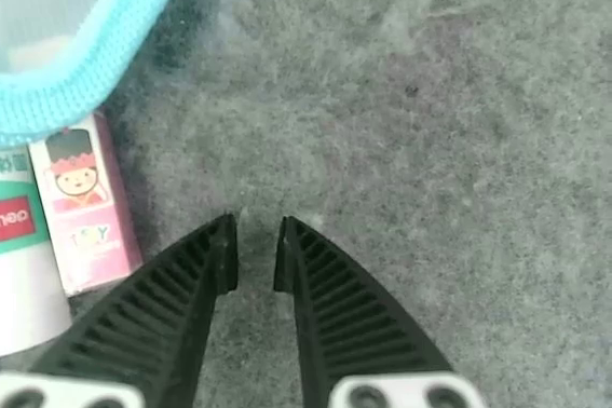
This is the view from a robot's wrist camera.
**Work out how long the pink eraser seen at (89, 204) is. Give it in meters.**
That's around 0.04 m.

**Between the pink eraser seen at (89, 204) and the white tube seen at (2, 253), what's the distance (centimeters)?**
They're about 2 cm apart.

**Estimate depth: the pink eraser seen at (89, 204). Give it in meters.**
Estimated at 0.13 m.

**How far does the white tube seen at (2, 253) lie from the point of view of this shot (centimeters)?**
That's 12 cm.

